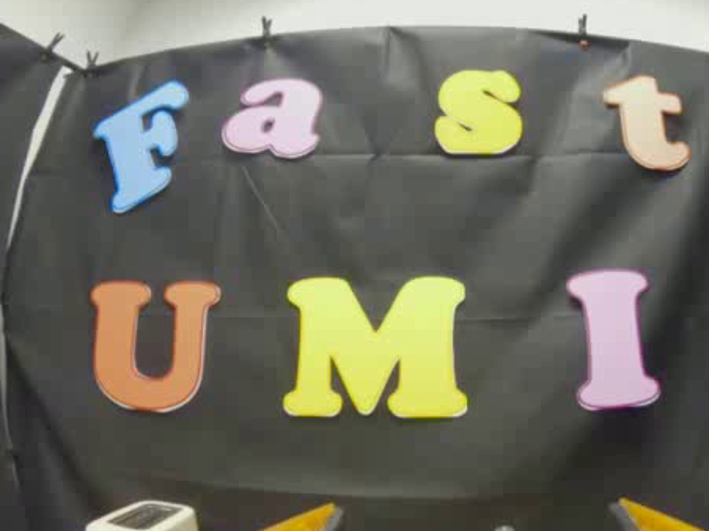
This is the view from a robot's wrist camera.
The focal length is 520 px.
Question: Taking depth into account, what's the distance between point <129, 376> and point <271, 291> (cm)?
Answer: Estimated: 37.8 cm.

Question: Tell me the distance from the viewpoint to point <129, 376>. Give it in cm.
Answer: Depth: 99.8 cm.

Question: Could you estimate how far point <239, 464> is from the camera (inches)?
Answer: Estimated at 37.9 in.

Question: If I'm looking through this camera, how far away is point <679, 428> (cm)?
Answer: Roughly 81.2 cm.

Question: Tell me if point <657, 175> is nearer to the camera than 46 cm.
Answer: no

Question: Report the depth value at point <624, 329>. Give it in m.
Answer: That's 0.890 m.

